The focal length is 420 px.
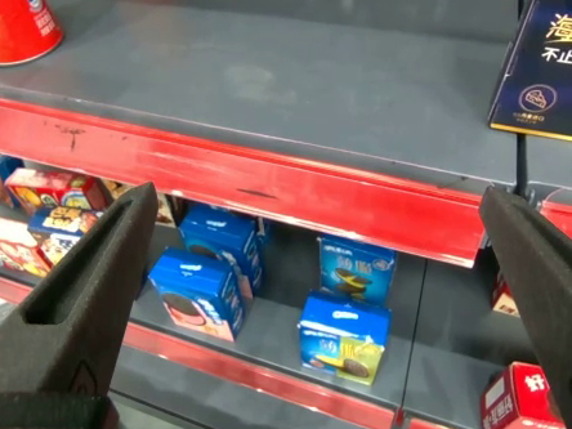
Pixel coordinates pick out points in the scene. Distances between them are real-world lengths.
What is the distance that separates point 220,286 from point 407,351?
28.2 centimetres

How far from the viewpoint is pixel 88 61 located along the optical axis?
1.087 ft

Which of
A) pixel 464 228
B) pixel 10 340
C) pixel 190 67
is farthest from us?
pixel 190 67

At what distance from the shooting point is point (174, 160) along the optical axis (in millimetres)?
283

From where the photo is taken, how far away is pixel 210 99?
0.957ft

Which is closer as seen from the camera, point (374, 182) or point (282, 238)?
point (374, 182)

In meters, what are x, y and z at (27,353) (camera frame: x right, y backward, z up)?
(-0.042, -0.068, -0.022)

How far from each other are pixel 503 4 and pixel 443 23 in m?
0.065

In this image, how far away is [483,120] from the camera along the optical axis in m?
0.265

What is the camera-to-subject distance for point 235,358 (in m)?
0.588

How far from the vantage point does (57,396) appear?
0.201ft

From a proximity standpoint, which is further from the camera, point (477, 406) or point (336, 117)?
point (477, 406)

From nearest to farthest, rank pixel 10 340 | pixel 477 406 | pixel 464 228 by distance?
pixel 10 340 → pixel 464 228 → pixel 477 406

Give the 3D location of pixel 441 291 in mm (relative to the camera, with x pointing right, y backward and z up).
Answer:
(238, -638, -118)

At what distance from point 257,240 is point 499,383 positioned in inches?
13.86

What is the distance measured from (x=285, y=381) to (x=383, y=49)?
0.442m

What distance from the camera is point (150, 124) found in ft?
0.935

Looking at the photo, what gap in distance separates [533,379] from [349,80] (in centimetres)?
39.7

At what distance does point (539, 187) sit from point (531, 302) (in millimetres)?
164

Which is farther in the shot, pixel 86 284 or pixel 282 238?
pixel 282 238

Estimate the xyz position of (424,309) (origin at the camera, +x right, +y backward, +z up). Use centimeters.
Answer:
(20.8, -62.5, -14.3)

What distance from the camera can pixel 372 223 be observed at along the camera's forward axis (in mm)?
259

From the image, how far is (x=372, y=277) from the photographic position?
0.555m
